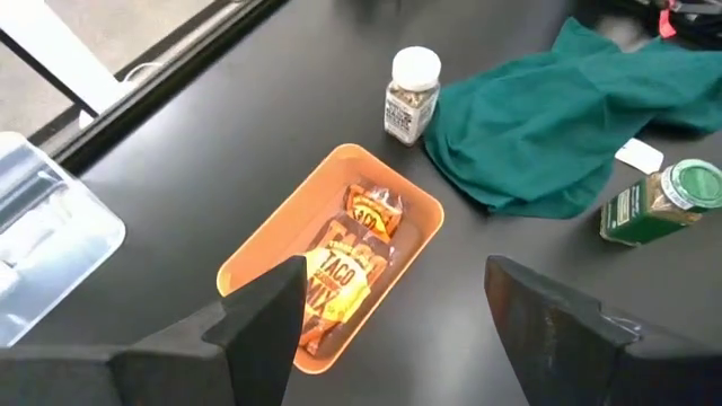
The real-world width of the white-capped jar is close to 51 mm.
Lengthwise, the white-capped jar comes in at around 107 mm.
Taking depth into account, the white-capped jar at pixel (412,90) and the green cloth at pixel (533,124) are 144 mm apart.
